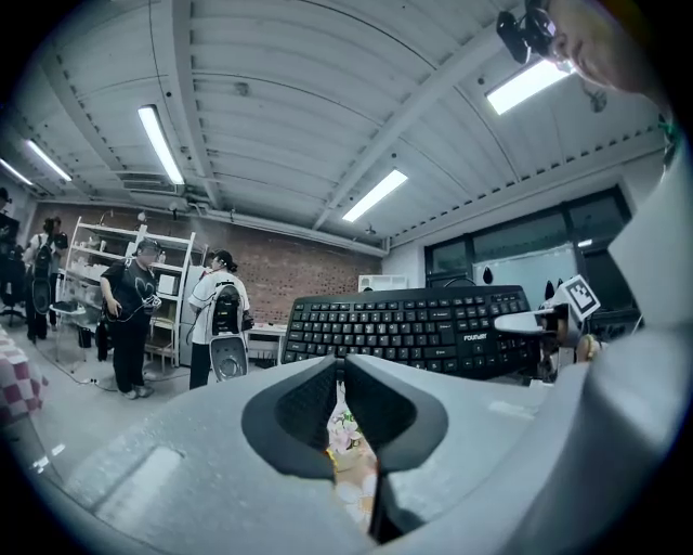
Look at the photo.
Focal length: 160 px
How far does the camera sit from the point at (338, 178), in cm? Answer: Around 209.1 cm.
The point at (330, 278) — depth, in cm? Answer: That's 355.3 cm.
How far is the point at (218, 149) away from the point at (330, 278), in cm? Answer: approx 298.4 cm
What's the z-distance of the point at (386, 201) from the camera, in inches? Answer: About 98.5 in from the camera.
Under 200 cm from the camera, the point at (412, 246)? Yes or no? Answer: No
